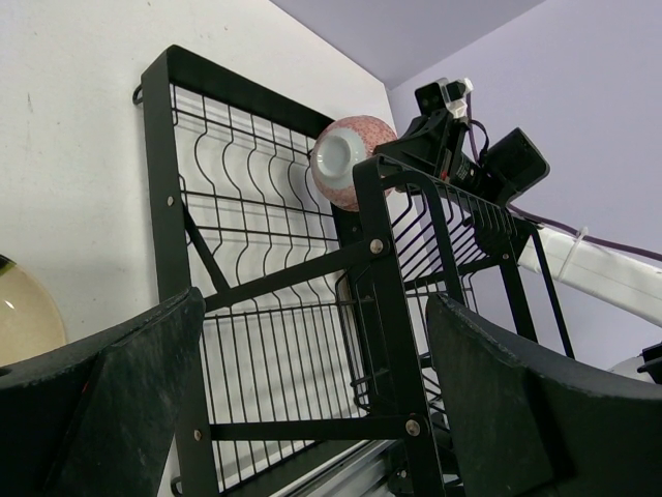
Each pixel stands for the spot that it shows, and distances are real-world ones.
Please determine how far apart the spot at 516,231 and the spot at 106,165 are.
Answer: 44.3 centimetres
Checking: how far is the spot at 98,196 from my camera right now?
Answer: 35.4 centimetres
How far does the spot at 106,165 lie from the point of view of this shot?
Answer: 36.7 centimetres
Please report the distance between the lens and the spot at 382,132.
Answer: 46.0 centimetres
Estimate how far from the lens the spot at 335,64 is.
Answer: 79.4 centimetres
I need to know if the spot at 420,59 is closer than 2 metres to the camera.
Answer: yes
